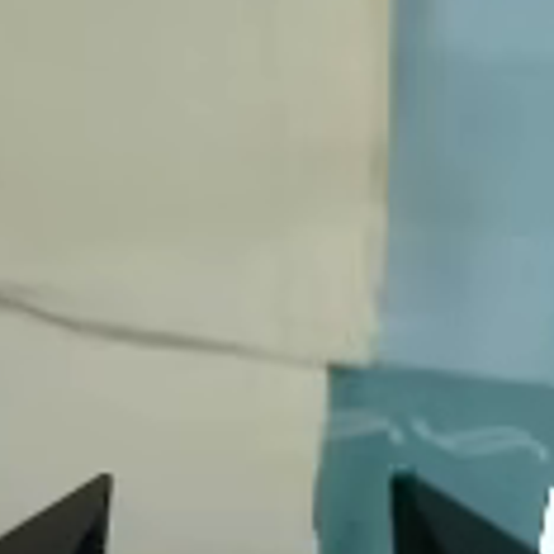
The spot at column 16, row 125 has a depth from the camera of 0.262 meters.
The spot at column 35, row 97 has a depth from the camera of 0.258 meters.
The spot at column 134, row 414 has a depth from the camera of 0.300 meters.
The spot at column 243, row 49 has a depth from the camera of 0.243 meters.
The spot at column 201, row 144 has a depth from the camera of 0.256 meters.
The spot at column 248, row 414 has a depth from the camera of 0.294 meters.
